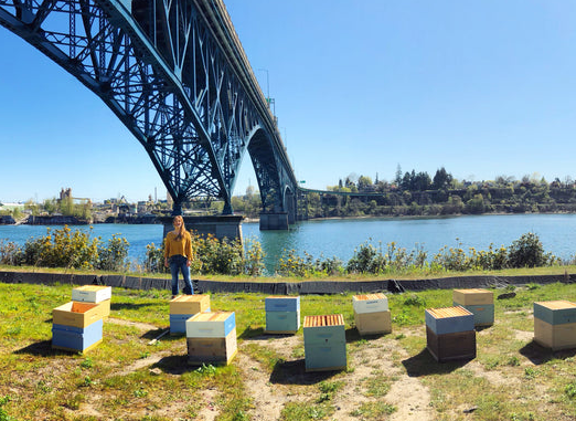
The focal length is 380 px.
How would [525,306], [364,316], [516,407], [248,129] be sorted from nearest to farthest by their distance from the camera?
[516,407] < [364,316] < [525,306] < [248,129]

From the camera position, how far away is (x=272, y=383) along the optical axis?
5.78m

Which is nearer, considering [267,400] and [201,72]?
[267,400]

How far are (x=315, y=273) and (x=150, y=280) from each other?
6.32m

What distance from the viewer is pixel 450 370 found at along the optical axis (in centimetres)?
574

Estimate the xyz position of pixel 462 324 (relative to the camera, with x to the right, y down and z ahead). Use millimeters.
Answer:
(2812, 1828, 6074)

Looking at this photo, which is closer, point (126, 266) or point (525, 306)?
point (525, 306)

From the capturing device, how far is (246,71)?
108 feet

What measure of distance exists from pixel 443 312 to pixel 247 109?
35.0 m

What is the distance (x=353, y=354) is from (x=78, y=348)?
15.1 feet

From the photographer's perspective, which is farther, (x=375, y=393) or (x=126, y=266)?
(x=126, y=266)

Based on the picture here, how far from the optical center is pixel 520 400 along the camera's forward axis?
457 cm

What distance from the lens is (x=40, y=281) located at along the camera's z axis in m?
12.4

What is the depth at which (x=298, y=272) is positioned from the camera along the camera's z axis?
52.7 ft

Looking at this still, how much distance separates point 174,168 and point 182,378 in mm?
23357

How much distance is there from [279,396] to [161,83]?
1859cm

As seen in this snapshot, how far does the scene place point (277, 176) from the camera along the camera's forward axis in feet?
221

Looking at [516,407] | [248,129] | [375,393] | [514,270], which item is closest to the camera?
[516,407]

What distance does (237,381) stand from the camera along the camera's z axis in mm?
5767

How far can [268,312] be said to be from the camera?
26.6 feet

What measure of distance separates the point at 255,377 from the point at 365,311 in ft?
9.10

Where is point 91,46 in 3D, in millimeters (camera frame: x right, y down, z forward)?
(-8459, -7007, 16622)

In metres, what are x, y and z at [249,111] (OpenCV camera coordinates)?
(-4.00, -10.41, 40.34)
